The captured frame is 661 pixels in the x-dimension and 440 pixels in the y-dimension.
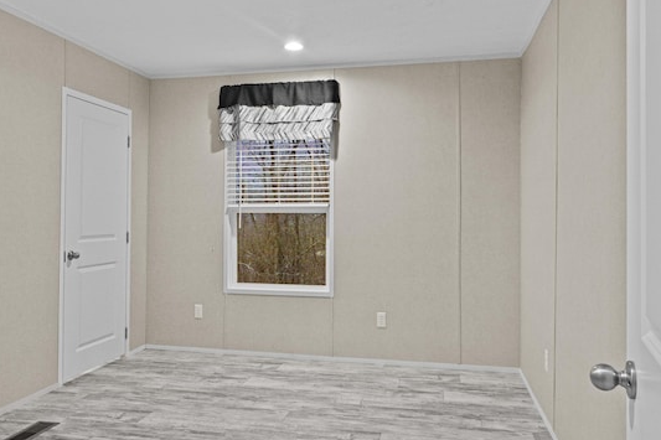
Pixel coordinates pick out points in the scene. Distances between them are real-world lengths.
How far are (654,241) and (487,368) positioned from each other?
151 inches

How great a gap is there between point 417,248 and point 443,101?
1.22 metres

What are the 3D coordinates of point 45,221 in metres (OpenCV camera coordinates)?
(-1.95, 0.01, 3.66)

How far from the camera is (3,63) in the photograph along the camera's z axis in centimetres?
329

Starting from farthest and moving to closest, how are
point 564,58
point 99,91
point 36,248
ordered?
1. point 99,91
2. point 36,248
3. point 564,58

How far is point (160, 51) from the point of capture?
168 inches

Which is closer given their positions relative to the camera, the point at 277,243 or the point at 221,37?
the point at 221,37

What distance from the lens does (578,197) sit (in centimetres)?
255

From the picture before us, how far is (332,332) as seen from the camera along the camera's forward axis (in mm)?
4669

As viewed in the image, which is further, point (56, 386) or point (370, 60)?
point (370, 60)

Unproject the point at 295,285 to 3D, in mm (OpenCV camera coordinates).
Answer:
(-310, 585, 4839)

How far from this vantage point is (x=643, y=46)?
90cm

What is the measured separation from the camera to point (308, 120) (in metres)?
4.63

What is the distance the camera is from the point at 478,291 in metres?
4.42

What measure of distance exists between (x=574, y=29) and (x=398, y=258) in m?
2.32

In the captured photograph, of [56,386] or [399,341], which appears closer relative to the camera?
[56,386]

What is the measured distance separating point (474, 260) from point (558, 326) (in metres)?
1.46

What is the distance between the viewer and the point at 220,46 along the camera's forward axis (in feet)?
13.6

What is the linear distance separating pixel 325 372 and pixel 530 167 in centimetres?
218

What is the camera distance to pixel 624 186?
1.92 metres

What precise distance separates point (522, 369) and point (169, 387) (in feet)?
8.71

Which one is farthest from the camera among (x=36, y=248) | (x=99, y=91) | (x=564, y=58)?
(x=99, y=91)

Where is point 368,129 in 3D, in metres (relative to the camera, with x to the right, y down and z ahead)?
(0.32, -0.76, 4.60)
